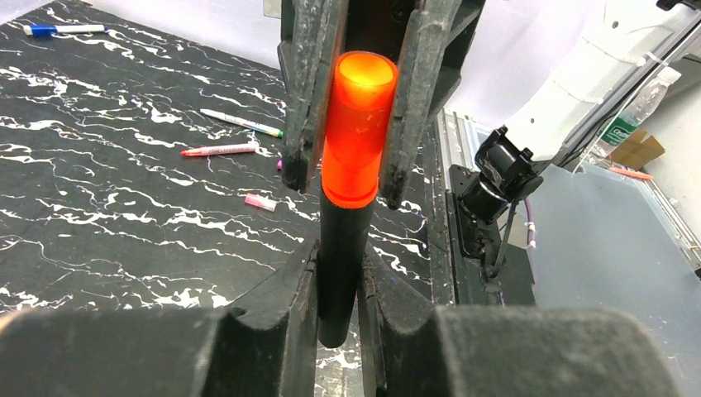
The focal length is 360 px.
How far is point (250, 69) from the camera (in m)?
0.665
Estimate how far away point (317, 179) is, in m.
0.522
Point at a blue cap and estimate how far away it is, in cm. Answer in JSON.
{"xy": [41, 30], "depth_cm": 54.8}
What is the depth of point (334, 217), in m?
0.106
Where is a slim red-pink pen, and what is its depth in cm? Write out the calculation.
Pixel: (218, 150)
Endpoints: (180, 154), (258, 147)
Size in pixels = sqrt((258 - 180)^2 + (154 - 147)^2) = 78 px
True size: about 10.6 cm
Distance = focal length * true size / size in pixels = 360 * 10.6 / 78 = 48.9 cm
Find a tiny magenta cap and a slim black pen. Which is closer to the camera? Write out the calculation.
Tiny magenta cap: pixel (260, 202), depth: about 45.7 cm
Slim black pen: pixel (340, 273), depth: about 12.1 cm
Compare the depths: 12.1 < 45.7
Answer: slim black pen
